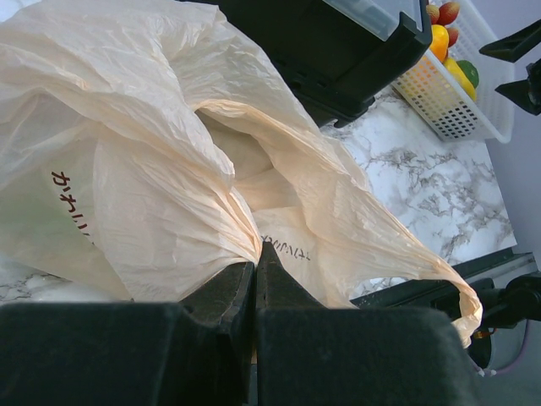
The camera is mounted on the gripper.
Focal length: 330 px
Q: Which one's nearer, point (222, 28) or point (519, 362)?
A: Point (222, 28).
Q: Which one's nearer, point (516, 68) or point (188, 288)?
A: Point (188, 288).
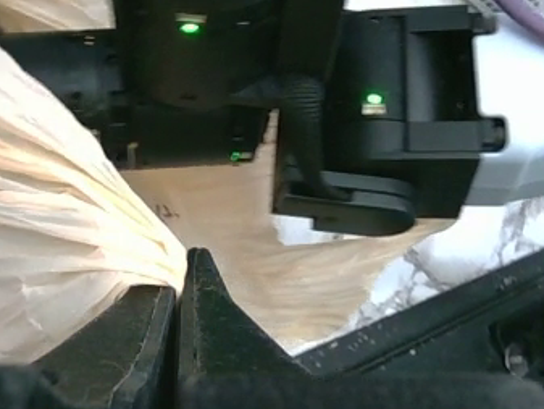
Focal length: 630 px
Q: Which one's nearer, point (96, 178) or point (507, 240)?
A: Point (96, 178).
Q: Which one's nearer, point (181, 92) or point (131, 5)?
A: Point (131, 5).
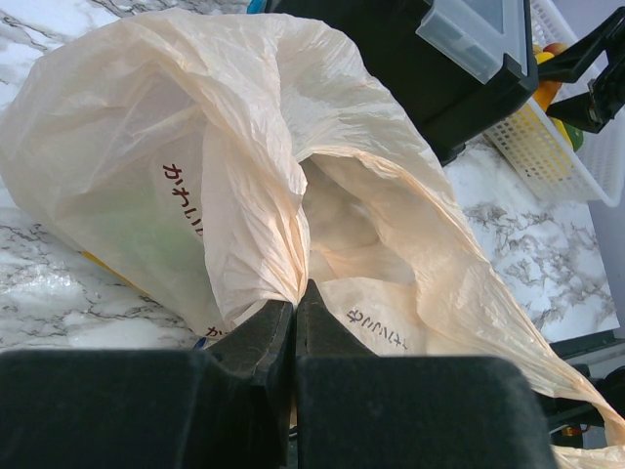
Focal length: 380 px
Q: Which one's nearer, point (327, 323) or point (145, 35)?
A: Point (327, 323).
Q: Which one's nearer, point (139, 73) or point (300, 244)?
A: Point (300, 244).
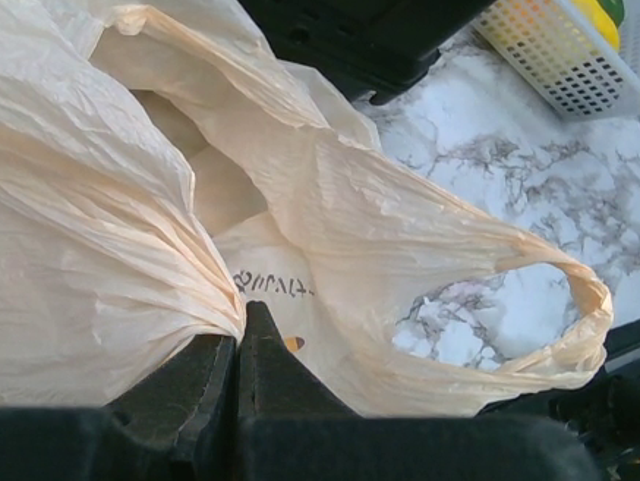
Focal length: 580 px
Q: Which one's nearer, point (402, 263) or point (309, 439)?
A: Point (309, 439).
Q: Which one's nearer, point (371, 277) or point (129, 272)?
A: Point (129, 272).
